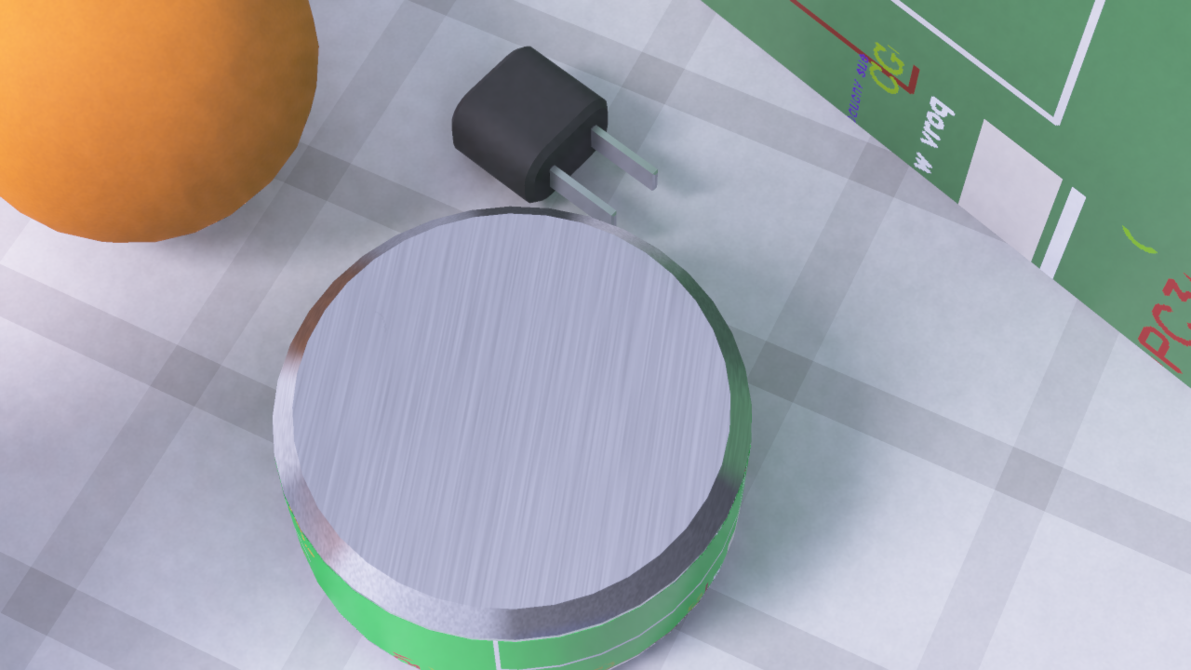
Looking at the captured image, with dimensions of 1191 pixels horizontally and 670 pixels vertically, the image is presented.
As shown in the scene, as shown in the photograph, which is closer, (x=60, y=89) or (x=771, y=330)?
(x=60, y=89)

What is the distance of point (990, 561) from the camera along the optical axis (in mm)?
383

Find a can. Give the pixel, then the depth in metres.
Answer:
(514, 442), 0.356 metres

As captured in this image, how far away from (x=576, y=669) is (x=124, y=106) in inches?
5.03

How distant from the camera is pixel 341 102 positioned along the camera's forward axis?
43.1 centimetres

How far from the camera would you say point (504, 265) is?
1.221 ft

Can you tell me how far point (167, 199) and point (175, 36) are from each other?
0.103ft

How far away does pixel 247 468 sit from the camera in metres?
0.391

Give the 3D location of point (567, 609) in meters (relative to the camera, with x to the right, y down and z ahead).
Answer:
(-0.005, 0.046, 0.343)

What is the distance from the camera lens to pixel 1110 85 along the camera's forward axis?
35.5cm

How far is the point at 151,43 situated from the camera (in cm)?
36.2

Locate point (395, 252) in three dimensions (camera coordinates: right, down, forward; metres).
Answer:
(-0.036, -0.015, 0.373)

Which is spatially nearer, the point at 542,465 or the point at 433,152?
the point at 542,465

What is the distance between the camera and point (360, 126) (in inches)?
16.85

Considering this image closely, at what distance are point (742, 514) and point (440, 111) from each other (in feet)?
0.359

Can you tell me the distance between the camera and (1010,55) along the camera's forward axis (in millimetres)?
371

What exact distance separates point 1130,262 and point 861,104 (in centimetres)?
6.7

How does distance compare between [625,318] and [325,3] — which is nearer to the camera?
[625,318]
